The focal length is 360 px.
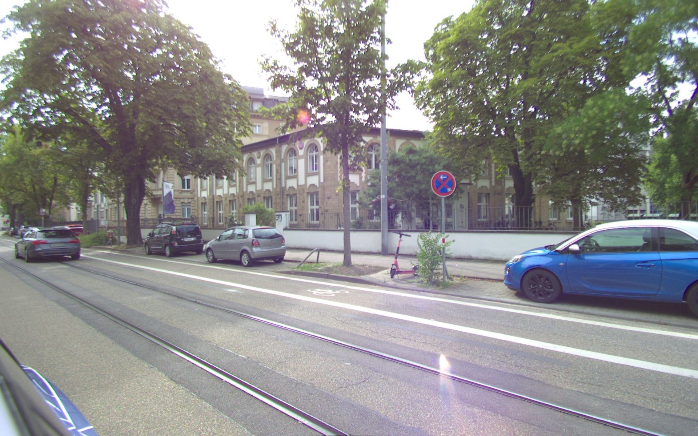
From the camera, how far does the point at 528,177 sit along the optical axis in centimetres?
2091

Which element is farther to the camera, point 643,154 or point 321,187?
point 321,187

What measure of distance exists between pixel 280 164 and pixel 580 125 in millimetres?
20509

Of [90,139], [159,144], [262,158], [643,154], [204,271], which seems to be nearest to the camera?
[204,271]

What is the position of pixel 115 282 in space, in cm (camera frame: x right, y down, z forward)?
(-609, 169, 966)

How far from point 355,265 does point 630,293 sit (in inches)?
266

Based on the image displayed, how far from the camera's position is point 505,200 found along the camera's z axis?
30796 millimetres

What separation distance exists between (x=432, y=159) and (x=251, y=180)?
18.2 metres

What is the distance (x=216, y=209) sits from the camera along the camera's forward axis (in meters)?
36.1

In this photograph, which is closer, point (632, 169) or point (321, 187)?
point (632, 169)

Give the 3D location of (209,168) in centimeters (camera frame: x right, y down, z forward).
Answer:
(-740, -256, 1994)

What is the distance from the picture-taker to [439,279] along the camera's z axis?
875cm

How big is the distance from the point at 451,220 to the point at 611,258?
22.8 metres

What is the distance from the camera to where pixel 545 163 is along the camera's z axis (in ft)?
63.4

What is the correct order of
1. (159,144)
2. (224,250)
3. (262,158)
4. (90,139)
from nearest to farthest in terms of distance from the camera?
(224,250) < (159,144) < (90,139) < (262,158)

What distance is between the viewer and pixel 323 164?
25672 mm

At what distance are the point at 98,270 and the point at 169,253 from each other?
485 centimetres

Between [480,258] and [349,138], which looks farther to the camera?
[480,258]

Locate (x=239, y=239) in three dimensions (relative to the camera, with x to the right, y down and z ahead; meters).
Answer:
(-3.87, 0.83, 13.52)

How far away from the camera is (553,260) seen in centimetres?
652

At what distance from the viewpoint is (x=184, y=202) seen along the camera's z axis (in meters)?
46.8

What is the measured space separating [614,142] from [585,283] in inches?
439

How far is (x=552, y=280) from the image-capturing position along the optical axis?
670 centimetres
